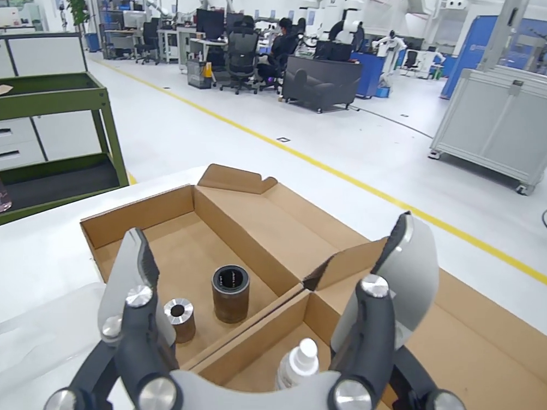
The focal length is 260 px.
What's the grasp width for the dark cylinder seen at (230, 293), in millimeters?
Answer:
Approximately 47 mm.
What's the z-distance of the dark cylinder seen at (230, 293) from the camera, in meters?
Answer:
Roughly 0.337 m.
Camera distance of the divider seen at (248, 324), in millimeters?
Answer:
It's 309 mm away.
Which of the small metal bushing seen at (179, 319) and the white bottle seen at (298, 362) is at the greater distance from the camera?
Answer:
It would be the small metal bushing.
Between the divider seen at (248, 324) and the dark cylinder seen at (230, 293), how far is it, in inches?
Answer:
I'd say 1.9 in.
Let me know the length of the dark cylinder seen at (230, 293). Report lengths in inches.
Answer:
I'd put the dark cylinder seen at (230, 293) at 3.3 in.
